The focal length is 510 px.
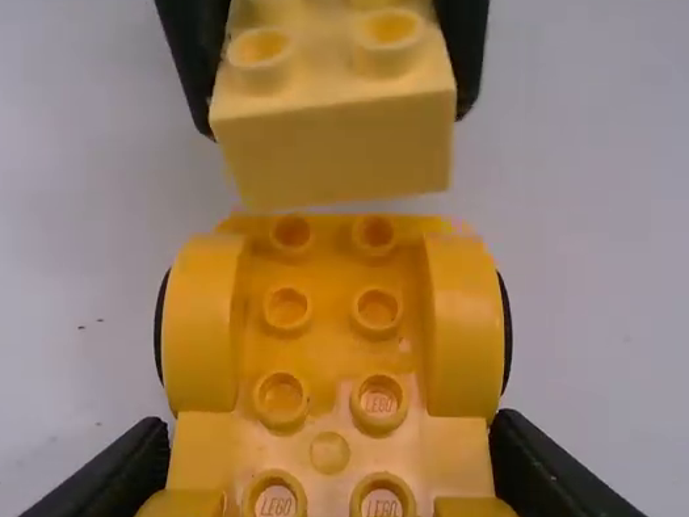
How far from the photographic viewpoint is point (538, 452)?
76 mm

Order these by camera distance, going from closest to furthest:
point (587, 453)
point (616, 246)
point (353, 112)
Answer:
1. point (353, 112)
2. point (587, 453)
3. point (616, 246)

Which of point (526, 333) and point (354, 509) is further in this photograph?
point (526, 333)

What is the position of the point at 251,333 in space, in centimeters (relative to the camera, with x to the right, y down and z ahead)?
(-1.6, 1.3, 9.0)

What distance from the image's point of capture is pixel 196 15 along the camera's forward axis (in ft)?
0.232

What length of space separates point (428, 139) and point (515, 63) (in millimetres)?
108

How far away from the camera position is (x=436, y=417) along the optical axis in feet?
0.275

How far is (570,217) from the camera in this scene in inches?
5.13

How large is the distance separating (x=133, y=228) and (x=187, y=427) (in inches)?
2.47

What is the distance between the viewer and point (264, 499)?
78 mm

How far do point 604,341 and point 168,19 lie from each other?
4.15 inches

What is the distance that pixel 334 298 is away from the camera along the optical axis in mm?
93

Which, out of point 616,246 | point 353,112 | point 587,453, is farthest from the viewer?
point 616,246

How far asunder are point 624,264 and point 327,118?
9.0cm

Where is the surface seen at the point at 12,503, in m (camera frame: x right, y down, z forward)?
(-0.063, 0.047, 0.094)

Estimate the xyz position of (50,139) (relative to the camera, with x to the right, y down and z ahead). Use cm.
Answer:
(-8.4, -3.4, 14.2)

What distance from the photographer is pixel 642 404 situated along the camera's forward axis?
0.106 m

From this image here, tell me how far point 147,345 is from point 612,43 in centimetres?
16.5

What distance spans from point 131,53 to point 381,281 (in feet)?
0.403

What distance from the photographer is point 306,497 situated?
0.077m

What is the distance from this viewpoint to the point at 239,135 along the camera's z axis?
0.070 metres

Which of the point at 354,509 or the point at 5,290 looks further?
the point at 5,290

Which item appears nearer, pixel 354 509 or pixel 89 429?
pixel 354 509
